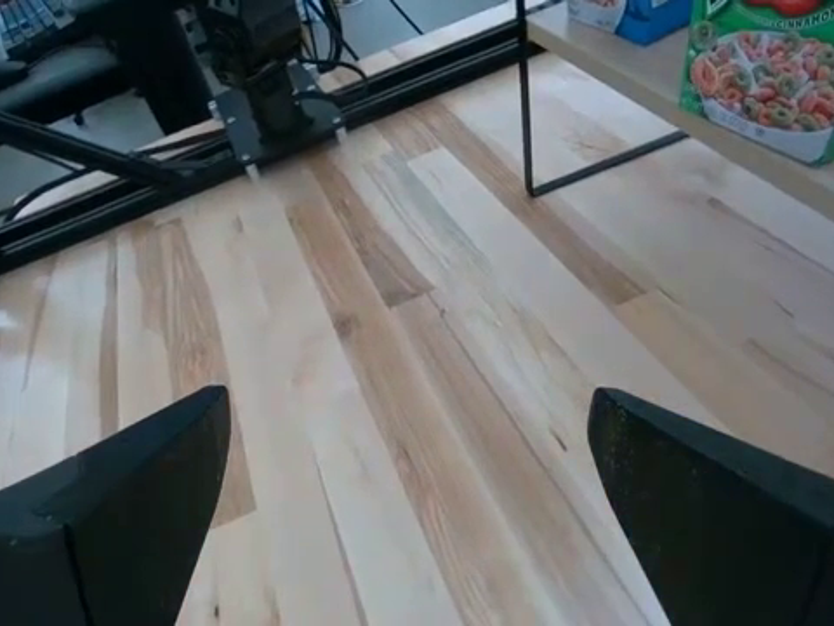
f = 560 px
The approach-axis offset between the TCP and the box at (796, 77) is 13.2 cm.
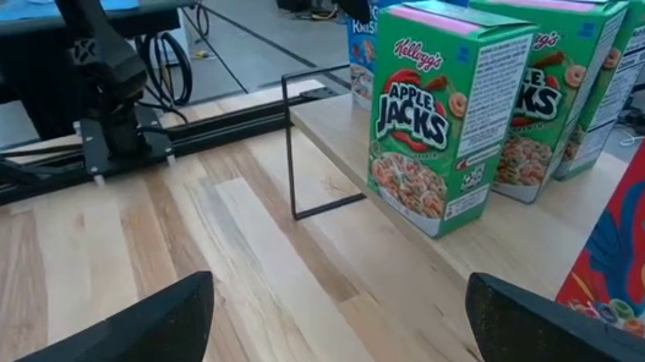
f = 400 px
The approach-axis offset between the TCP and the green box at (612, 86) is 17.1 cm.
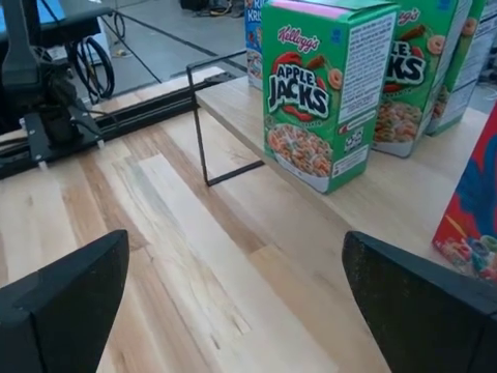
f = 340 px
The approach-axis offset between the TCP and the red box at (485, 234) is 5.2 cm.
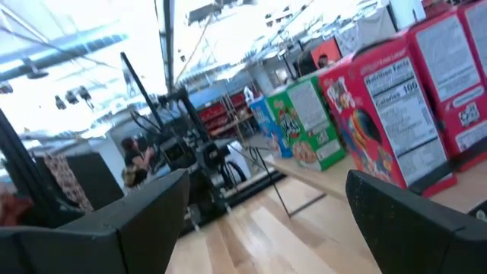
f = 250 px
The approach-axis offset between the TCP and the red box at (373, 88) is 8.3 cm.
